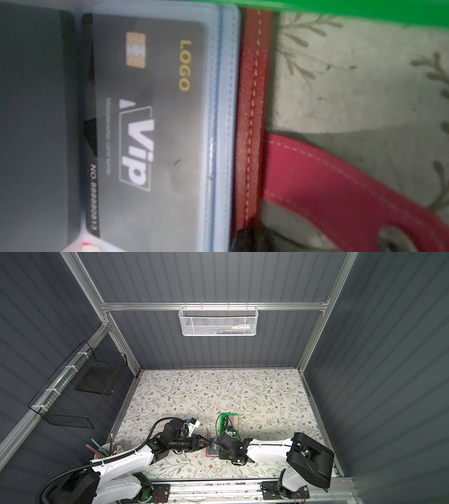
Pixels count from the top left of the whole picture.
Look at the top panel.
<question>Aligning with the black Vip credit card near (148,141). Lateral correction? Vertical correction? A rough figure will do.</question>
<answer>4 centimetres to the left; 3 centimetres up</answer>
